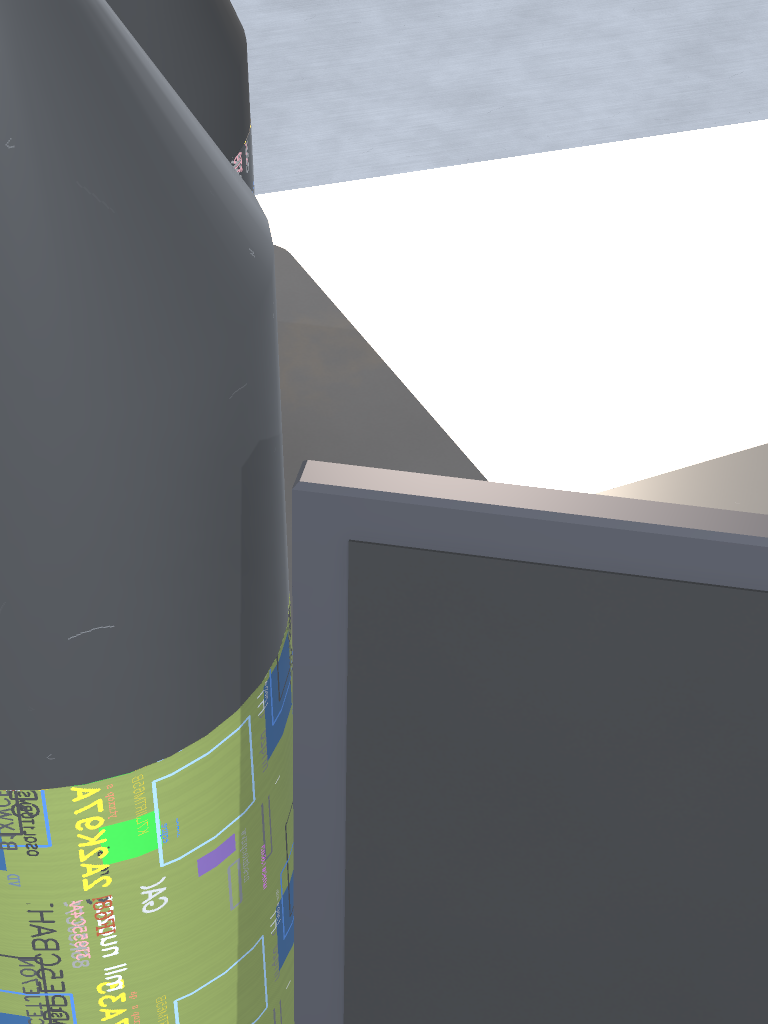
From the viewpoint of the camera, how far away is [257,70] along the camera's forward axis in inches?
80.77

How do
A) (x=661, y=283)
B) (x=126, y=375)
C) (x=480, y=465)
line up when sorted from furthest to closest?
1. (x=661, y=283)
2. (x=480, y=465)
3. (x=126, y=375)

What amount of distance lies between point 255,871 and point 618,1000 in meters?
0.076

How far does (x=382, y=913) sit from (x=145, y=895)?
46 millimetres

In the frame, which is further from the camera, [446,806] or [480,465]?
[480,465]

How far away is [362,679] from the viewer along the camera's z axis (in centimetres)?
41.8

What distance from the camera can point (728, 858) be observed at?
0.424 m

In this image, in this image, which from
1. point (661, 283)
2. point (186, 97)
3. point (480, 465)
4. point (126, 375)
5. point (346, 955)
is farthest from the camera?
point (661, 283)

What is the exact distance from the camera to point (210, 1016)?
0.498m

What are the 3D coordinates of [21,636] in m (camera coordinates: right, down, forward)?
(-0.057, 0.020, 0.417)

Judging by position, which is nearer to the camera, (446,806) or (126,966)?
(446,806)

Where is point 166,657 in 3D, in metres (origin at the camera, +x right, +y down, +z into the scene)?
(-0.036, 0.024, 0.431)

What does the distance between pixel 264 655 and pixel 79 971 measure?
69 millimetres

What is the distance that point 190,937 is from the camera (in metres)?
0.479

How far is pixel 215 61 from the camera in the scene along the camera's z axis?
2.066ft

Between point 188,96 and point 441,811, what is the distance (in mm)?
252

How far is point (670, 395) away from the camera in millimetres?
760

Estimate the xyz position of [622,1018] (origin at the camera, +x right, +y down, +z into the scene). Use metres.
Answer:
(0.041, 0.086, 0.449)

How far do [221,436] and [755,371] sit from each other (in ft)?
1.249

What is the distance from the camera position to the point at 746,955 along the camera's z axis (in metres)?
0.435

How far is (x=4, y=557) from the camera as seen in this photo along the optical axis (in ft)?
1.329

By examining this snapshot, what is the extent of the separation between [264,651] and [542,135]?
1.562 meters

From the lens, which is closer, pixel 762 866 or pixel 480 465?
pixel 762 866
